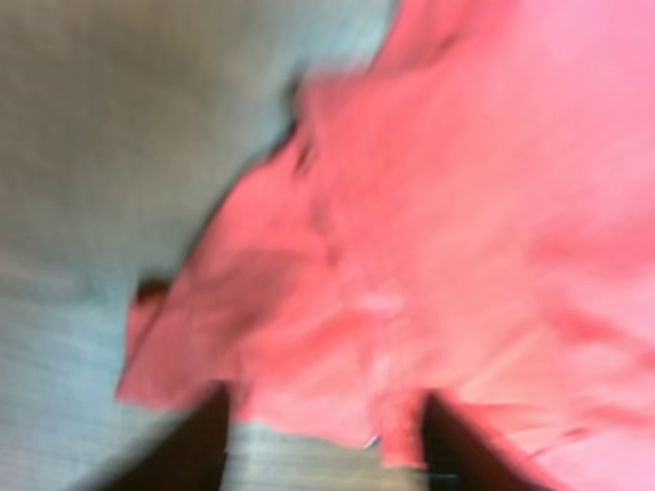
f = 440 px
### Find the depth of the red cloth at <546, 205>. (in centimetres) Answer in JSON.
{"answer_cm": 20.8}

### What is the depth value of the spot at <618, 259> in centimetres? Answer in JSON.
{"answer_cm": 22.4}

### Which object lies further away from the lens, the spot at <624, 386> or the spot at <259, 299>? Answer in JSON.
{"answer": "spot at <624, 386>"}

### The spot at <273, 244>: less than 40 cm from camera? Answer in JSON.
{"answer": true}

